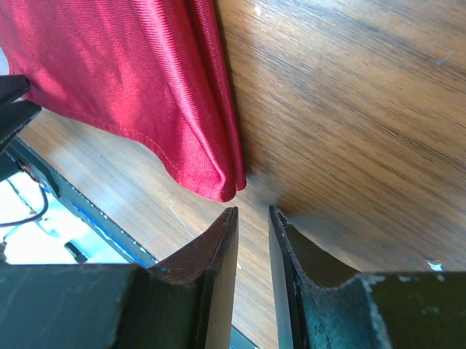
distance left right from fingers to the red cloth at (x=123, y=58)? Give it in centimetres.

left 5.8 cm

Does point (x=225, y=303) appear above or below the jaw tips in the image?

below

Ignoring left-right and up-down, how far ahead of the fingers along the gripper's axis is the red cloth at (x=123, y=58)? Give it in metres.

~0.046 m

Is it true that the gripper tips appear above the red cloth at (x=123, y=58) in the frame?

no

